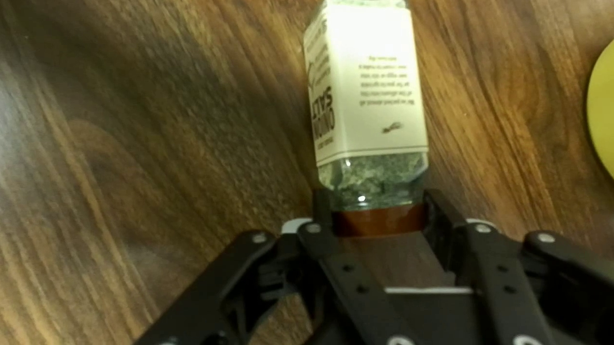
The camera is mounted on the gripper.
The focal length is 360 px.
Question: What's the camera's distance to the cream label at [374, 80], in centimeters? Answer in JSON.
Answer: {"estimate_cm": 14.7}

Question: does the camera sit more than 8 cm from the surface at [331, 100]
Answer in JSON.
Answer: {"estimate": true}

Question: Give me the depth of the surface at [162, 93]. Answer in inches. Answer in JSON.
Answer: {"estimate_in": 6.6}

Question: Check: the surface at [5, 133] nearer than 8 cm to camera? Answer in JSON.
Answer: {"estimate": false}

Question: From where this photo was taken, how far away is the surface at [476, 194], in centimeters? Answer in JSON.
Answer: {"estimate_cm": 21.0}

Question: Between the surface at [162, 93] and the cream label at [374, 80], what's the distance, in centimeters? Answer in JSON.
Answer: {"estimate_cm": 9.8}

